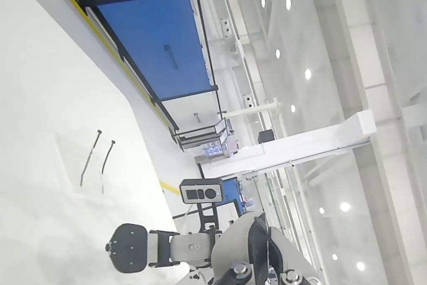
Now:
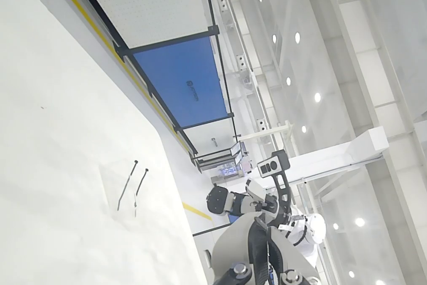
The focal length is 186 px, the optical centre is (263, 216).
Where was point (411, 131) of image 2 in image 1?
[399, 115]
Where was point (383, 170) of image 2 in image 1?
[370, 156]
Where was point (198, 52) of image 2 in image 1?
[175, 10]
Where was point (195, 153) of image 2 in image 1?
[176, 130]
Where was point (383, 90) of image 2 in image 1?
[375, 70]
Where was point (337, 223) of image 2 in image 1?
[323, 208]
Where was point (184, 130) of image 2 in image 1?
[163, 102]
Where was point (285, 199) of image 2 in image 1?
moved
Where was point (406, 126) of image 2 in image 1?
[394, 110]
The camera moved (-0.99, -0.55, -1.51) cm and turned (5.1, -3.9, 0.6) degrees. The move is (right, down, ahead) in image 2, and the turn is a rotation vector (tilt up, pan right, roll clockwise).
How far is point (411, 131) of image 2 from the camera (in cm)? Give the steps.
Match in image 1: (399, 115)
Lens distortion: small
Without the rotation = (399, 115) rotated by (-5.1, 3.9, -0.6) degrees = (412, 129)
Parallax in y = 129 - 131 = -2 px, too small to triangulate
Estimated depth ≈ 277.0 cm
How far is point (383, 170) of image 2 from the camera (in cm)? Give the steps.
Match in image 1: (370, 156)
Lens distortion: small
Without the rotation = (370, 156) rotated by (-5.1, 3.9, -0.6) degrees = (384, 171)
Parallax in x = 384 - 383 = 1 px, too small to triangulate
Estimated depth ≈ 306.9 cm
